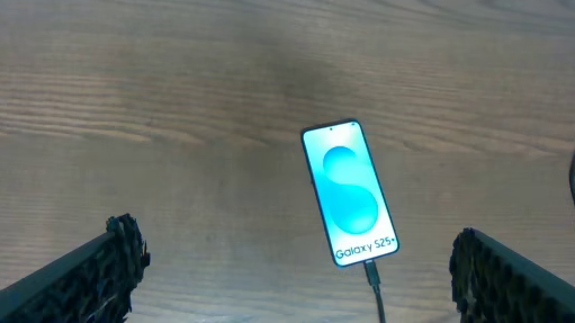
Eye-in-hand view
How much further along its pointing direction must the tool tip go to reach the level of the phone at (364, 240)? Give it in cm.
roughly 23.1 cm

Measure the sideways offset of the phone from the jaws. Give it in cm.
7.3 cm to the right

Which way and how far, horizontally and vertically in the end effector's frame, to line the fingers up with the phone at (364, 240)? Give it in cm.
7.3 cm to the right, then 22.2 cm down

